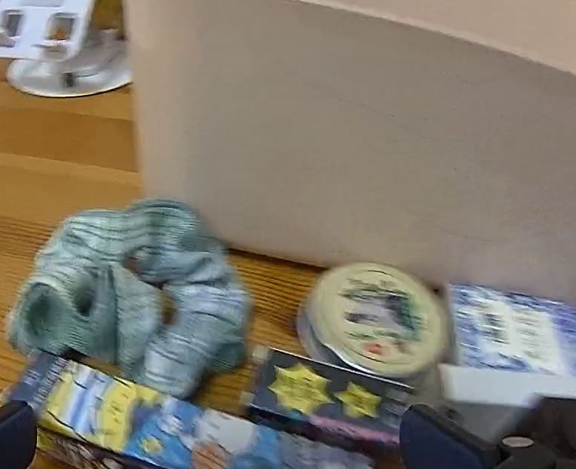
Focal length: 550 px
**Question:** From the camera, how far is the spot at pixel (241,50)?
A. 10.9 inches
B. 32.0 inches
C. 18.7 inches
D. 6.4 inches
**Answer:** D

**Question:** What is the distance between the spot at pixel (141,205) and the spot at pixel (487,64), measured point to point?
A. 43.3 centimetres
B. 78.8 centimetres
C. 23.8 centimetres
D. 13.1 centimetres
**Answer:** D

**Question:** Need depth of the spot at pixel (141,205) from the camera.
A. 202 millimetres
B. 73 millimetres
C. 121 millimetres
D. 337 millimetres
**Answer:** A

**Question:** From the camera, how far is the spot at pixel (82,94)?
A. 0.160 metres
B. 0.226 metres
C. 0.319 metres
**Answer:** C

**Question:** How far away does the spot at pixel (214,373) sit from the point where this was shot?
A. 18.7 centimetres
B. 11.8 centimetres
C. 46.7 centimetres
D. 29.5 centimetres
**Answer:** A

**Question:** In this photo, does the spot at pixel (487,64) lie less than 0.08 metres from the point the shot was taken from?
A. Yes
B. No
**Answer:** B

